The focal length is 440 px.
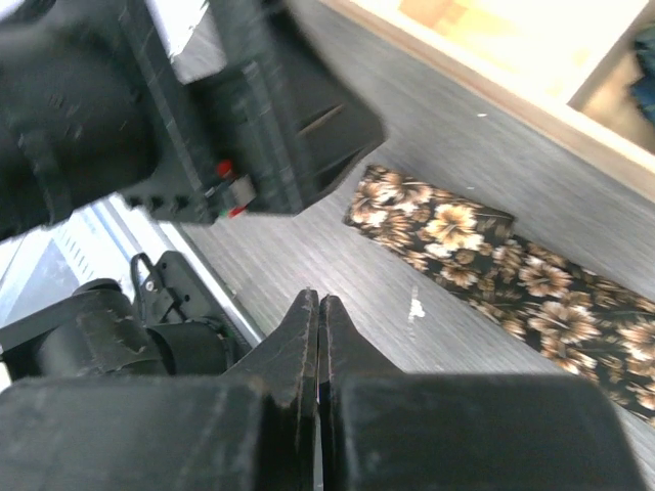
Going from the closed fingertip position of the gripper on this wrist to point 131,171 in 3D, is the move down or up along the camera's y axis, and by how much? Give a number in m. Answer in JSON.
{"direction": "up", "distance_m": 0.044}

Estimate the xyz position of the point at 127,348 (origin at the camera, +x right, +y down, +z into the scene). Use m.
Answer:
(-0.112, 0.058, 0.246)

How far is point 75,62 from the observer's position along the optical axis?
0.425 ft

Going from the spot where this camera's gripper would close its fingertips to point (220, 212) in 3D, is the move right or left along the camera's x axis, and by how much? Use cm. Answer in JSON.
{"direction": "left", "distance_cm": 3.5}

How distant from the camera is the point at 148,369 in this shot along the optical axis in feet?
0.814

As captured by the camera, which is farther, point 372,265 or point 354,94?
point 372,265

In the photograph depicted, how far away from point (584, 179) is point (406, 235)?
102mm

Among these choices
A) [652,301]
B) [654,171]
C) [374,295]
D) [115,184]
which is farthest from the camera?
[374,295]

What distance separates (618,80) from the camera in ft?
0.772

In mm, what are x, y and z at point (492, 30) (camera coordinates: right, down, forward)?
(101, -131, 270)

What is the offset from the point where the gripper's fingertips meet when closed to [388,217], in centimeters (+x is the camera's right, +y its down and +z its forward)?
(3.8, -3.6, 10.9)

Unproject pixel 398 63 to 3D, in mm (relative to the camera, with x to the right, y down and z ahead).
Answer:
(49, -124, 302)

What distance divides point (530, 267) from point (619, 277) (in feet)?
0.144

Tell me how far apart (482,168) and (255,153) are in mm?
171

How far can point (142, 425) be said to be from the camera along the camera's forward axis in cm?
3.2

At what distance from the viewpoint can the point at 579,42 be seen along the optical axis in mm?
245

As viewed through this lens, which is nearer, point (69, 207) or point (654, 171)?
point (69, 207)

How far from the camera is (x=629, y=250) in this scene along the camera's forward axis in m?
0.230

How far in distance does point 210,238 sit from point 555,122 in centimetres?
26.9

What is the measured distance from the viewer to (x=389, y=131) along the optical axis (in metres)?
0.302

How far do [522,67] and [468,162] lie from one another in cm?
6.2

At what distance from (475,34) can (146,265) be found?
1.042 feet

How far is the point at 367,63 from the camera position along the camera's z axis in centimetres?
31.3

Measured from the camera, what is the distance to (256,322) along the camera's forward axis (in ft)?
1.137

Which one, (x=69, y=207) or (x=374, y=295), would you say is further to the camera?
(x=374, y=295)

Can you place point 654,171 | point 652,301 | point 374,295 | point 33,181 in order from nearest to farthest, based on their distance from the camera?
point 33,181
point 654,171
point 652,301
point 374,295

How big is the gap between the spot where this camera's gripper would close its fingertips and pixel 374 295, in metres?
0.154
